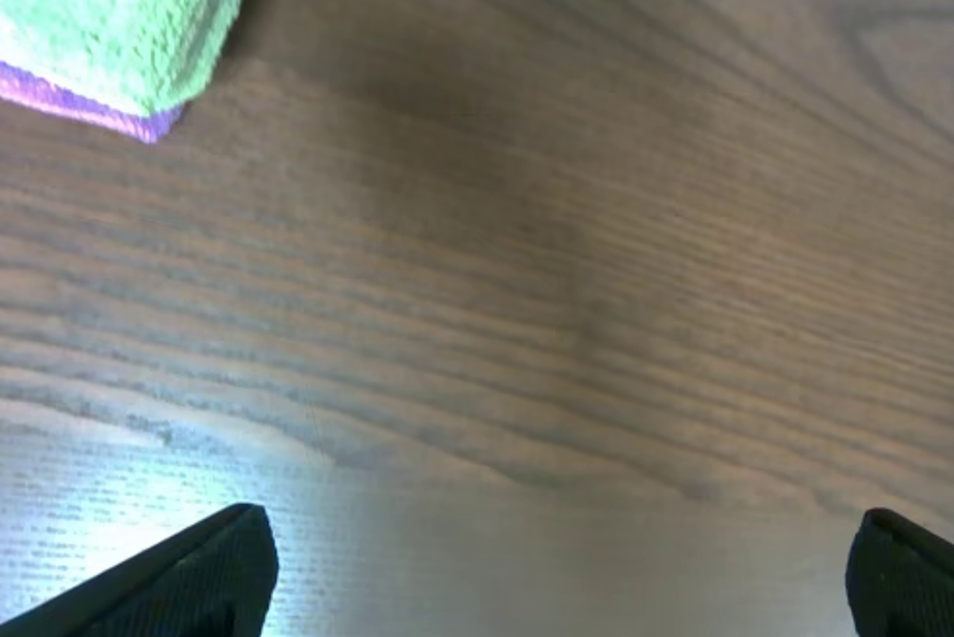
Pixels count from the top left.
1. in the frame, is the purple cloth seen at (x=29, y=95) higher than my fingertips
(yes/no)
Yes.
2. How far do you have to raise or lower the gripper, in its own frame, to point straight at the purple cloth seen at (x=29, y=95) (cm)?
Up: 5.0 centimeters.
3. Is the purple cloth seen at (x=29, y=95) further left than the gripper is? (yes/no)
Yes.
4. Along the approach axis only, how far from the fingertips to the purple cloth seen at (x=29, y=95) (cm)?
About 13.1 centimeters.
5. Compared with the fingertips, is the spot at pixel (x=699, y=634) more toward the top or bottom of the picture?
Bottom.
